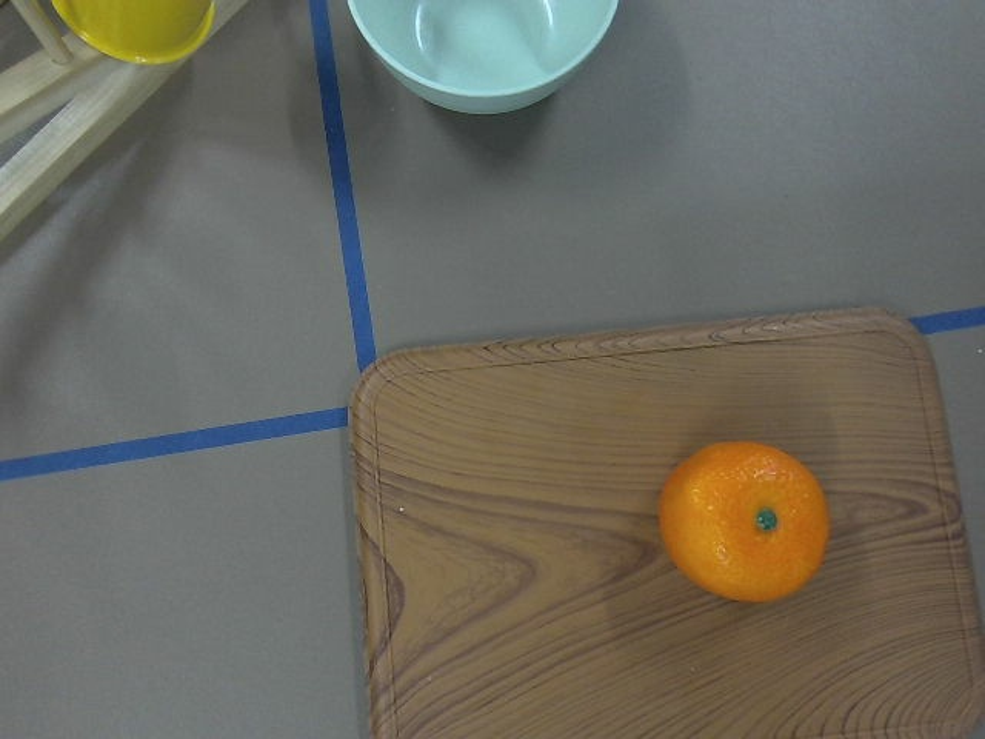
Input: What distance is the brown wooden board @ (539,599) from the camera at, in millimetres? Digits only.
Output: 339
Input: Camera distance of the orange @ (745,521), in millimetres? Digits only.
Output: 302
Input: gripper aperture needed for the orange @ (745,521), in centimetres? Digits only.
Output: 7.2
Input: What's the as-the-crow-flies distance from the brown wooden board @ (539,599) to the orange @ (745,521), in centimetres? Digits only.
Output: 10.3
